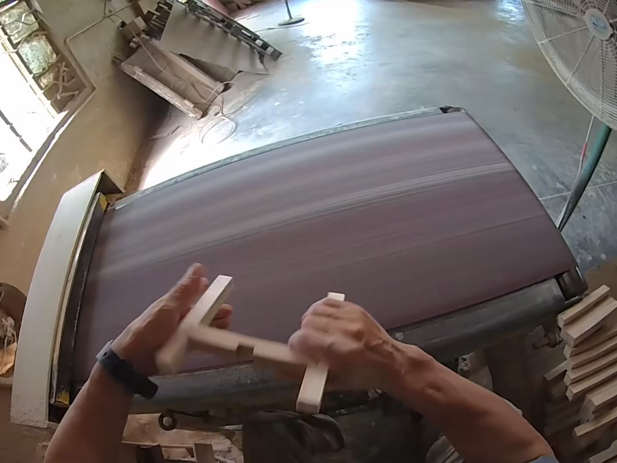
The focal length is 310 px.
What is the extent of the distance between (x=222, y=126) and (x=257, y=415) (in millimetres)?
2424

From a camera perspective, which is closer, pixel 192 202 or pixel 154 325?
pixel 154 325

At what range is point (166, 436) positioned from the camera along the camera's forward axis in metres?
1.043

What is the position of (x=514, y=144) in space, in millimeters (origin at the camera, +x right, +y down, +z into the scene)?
(1537, -688, 1917)

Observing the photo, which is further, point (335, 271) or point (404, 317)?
point (335, 271)

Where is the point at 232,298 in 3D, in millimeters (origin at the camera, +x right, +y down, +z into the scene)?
(-123, 108, 490)

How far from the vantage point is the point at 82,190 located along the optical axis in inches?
29.59

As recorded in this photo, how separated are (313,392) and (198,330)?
0.134 meters

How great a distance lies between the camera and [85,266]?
611 mm

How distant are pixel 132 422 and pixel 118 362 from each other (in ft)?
4.234

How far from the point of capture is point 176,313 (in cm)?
27.7

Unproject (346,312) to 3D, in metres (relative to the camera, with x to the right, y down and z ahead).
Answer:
(0.036, 0.077, 0.292)

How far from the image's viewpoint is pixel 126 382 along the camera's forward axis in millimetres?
237

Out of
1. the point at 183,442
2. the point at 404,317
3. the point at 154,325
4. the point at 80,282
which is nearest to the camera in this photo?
the point at 154,325

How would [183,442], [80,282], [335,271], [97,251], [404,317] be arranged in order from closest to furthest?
[404,317] < [335,271] < [80,282] < [97,251] < [183,442]

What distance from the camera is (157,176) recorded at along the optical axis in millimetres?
2307

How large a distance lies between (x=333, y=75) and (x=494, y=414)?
3054 millimetres

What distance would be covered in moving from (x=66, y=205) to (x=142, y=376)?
0.757 m

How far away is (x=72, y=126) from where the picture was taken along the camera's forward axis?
5.781ft

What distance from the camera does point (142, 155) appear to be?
8.624 ft

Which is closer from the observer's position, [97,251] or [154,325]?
[154,325]

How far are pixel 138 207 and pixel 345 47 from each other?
3.593m

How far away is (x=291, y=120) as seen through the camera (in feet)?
7.736
